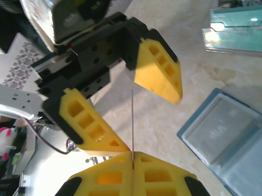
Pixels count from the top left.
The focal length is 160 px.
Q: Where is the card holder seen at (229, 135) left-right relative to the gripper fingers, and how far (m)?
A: 0.134 meters right
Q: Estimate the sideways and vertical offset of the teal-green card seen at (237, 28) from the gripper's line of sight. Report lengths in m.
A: 0.160 meters right / 0.065 meters up
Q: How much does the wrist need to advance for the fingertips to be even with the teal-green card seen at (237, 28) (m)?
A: about 0.192 meters
